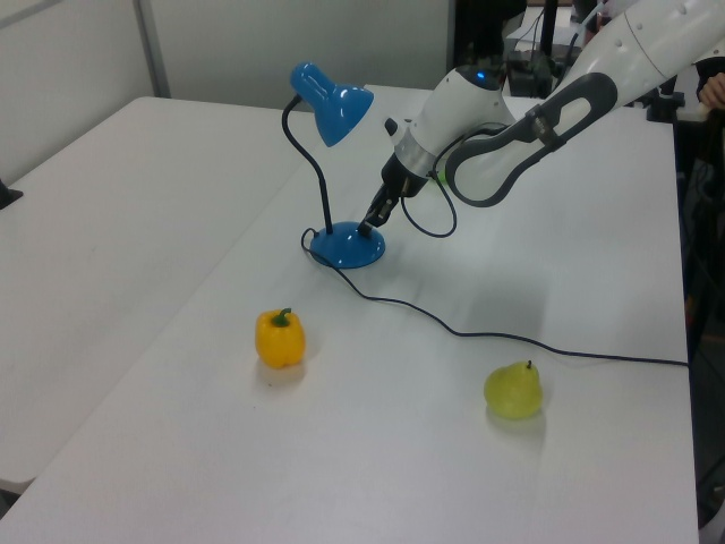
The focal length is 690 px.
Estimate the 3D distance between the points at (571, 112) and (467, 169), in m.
0.157
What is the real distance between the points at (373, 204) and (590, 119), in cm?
40.8
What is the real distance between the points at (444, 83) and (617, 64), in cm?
25.1
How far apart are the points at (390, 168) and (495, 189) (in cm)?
21.8
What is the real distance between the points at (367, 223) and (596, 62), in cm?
48.0
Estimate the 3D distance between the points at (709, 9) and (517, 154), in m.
0.285
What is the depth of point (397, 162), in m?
1.127
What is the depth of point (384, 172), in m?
1.148
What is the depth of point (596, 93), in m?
0.897
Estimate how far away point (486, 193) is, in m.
0.985
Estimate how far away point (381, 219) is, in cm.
115.6
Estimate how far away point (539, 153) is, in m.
0.947
